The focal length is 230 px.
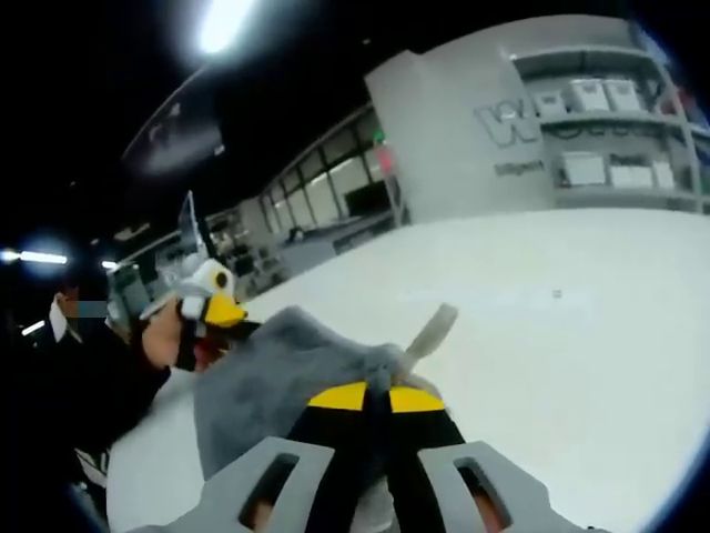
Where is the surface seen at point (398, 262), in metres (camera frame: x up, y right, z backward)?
(0.036, 0.066, -0.545)

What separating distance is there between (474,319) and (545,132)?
237.3 centimetres

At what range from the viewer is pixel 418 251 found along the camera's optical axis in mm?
590

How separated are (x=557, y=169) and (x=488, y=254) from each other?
2.104 metres

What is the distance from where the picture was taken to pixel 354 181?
380.3 cm

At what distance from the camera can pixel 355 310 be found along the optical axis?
14.42 inches

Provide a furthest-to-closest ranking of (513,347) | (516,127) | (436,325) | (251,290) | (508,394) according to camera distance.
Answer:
1. (251,290)
2. (516,127)
3. (436,325)
4. (513,347)
5. (508,394)

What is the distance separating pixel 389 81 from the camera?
2029mm

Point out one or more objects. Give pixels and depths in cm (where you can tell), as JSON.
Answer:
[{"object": "grey towel", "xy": [272, 383]}, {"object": "pale tag", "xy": [433, 328], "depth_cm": 23.4}, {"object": "white table", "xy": [555, 366], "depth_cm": 13.5}]

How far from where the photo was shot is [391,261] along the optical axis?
1.882 feet

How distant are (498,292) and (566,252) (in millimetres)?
187

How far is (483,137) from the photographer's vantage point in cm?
186.8

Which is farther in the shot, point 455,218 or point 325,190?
point 325,190

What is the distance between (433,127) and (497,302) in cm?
253.7

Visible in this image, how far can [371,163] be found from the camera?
3.437 m

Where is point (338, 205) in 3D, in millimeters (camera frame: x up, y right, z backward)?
(1374, -603, -4290)

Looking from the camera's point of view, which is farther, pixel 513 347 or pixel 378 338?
pixel 378 338

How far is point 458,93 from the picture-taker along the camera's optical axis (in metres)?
1.764
